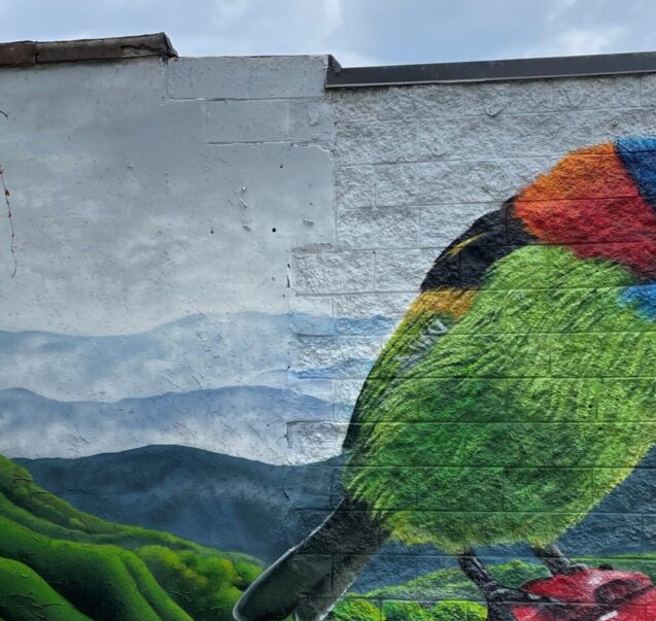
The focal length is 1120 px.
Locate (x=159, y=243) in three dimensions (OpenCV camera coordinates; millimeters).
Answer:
(-828, -326, 5675)

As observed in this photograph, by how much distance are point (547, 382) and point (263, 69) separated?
2074mm

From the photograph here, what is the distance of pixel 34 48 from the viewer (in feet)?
19.5

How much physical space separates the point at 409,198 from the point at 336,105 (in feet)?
1.94

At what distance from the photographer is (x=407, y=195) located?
5371 millimetres

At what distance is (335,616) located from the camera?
5.19 metres

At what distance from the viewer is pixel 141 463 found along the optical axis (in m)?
5.55

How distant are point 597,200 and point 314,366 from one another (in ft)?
5.05

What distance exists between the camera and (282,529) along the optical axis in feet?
17.5

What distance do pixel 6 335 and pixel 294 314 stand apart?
1.51 meters

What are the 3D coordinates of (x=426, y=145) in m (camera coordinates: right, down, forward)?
(0.47, -0.78, 5.38)

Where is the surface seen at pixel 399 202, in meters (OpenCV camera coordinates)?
(0.34, -0.51, 5.38)

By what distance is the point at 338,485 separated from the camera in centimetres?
528

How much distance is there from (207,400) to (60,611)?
1288 millimetres

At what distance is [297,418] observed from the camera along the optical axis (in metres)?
5.37

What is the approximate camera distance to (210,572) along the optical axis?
5.39 metres

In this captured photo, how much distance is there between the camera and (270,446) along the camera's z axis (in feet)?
17.7

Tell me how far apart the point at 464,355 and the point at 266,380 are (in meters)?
0.97
